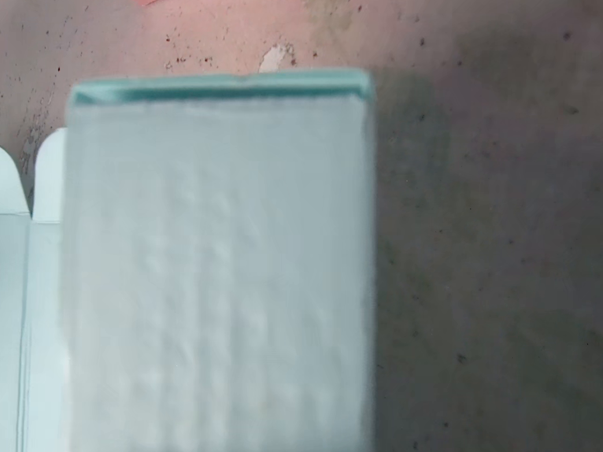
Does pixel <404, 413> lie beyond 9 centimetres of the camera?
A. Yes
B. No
A
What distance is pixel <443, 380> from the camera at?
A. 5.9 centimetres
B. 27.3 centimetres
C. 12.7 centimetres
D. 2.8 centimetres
C
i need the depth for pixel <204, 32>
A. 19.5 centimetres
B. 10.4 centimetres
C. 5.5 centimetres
A
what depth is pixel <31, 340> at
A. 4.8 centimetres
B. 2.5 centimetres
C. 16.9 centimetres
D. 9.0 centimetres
C
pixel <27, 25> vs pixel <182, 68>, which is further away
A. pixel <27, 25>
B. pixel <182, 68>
A
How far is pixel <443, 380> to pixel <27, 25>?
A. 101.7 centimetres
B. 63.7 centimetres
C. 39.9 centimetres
C
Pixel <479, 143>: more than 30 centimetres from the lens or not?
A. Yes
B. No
B
